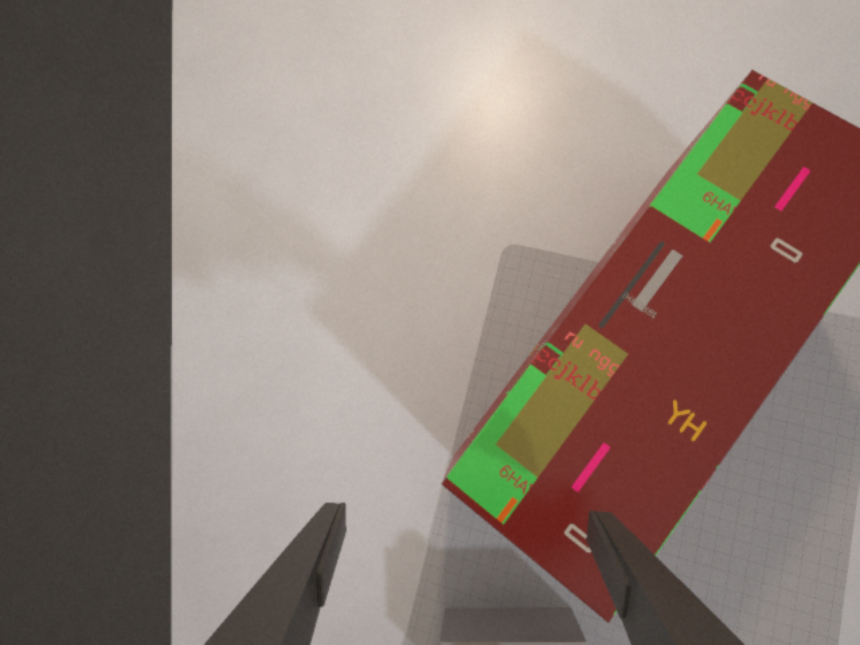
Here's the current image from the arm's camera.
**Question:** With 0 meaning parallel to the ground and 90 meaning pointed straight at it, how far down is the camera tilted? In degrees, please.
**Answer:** Around 79 deg

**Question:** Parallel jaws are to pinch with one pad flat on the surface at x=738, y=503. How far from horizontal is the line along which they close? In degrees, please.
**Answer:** Around 90 deg

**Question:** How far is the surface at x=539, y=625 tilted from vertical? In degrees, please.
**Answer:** Around 0 deg

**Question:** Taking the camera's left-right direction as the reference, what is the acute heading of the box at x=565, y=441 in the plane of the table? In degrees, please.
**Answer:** Around 52 deg

